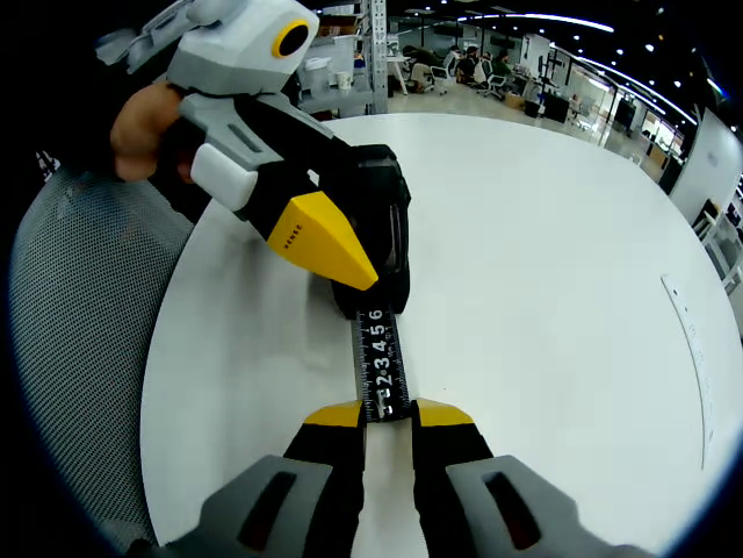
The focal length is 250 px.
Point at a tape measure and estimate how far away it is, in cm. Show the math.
Location: (377, 353)
Endpoints: (357, 368), (402, 360)
Apparent size = sqrt((402 - 357)^2 + (368 - 360)^2) = 46 px
Real size: about 2.4 cm
Depth = focal length * real size / apparent size = 250 * 2.4 / 46 = 13.0 cm
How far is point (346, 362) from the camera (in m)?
0.14
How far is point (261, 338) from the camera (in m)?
0.15
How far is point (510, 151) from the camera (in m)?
0.30
